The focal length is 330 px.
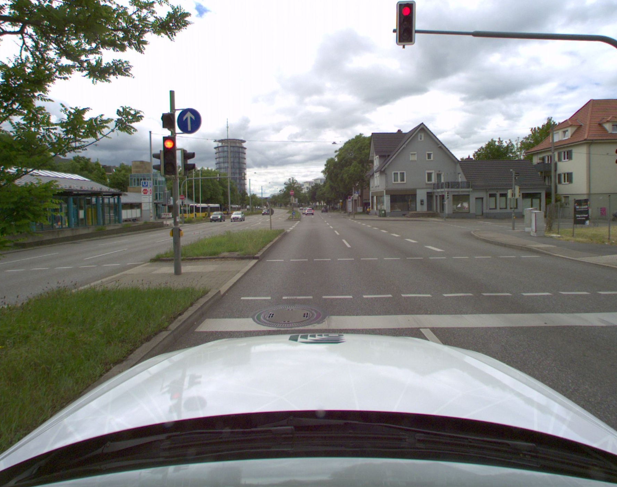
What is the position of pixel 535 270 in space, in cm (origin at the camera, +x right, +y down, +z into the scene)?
(536, 62, 794)

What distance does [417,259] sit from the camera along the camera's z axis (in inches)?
388

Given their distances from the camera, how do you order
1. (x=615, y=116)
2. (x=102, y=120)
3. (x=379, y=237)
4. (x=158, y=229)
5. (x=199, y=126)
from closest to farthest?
(x=102, y=120)
(x=199, y=126)
(x=379, y=237)
(x=158, y=229)
(x=615, y=116)

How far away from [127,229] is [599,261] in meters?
29.1

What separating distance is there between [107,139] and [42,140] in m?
0.80

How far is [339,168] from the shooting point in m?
60.5

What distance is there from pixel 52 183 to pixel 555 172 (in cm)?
4736

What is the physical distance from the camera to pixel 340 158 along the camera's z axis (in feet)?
194

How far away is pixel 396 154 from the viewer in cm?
4193

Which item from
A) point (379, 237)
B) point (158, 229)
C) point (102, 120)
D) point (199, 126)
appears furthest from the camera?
point (158, 229)

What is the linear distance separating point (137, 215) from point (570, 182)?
50.9 meters

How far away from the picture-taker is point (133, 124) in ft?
11.8

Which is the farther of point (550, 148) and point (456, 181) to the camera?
point (550, 148)

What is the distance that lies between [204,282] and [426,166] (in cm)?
4112

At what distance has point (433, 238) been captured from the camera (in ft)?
53.1

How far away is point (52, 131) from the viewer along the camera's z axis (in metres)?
3.83

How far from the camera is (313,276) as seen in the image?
7745 millimetres

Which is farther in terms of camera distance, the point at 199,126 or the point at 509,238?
the point at 509,238

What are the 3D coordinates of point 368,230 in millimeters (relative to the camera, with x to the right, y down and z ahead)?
(3892, -845, 21530)

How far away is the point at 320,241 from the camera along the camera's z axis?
1523 cm

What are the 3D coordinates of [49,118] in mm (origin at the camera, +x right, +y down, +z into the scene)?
(-2928, -1399, 3696)

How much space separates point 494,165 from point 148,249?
136 ft
